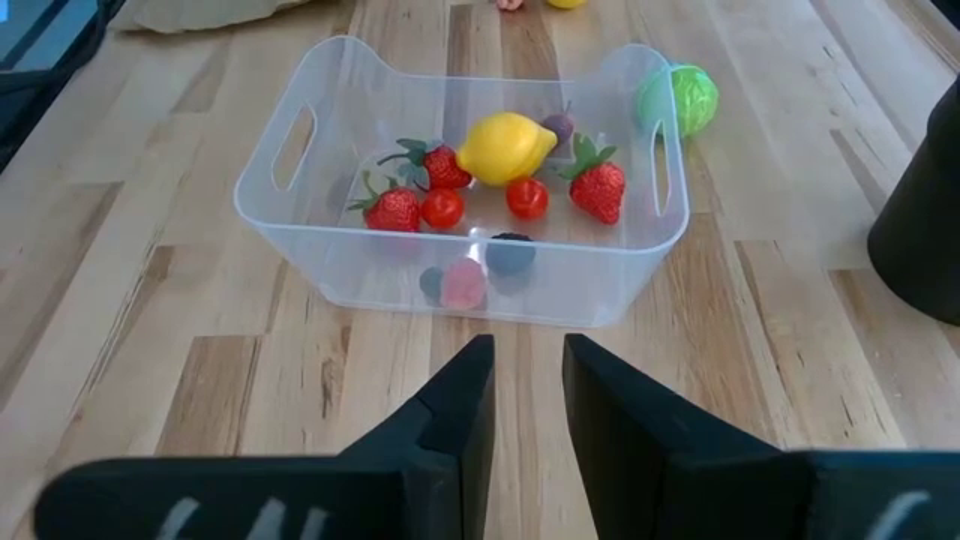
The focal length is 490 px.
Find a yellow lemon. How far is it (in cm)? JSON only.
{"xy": [506, 147], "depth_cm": 27.6}
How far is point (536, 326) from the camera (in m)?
0.265
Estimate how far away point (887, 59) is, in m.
0.379
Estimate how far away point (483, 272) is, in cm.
22.5
